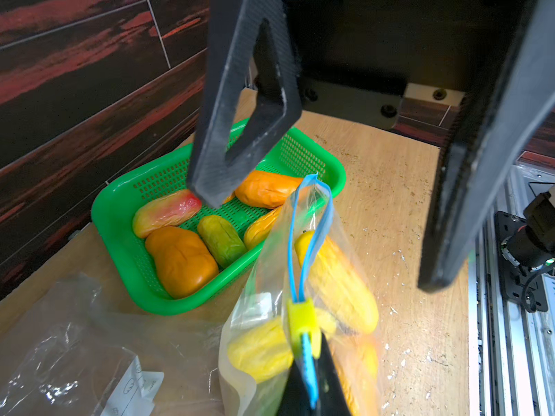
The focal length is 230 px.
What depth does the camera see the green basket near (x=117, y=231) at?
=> I'd say 37.5 cm.
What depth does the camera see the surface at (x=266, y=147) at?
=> I'd say 10.5 cm.
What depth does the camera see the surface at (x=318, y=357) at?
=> I'd say 7.6 cm.
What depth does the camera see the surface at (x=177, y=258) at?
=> I'd say 36.0 cm.
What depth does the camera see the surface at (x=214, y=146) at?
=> I'd say 8.4 cm.
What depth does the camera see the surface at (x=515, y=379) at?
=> I'd say 29.8 cm.
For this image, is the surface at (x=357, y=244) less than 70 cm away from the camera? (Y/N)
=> Y.
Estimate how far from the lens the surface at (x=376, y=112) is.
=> Somewhere near 10.1 cm.
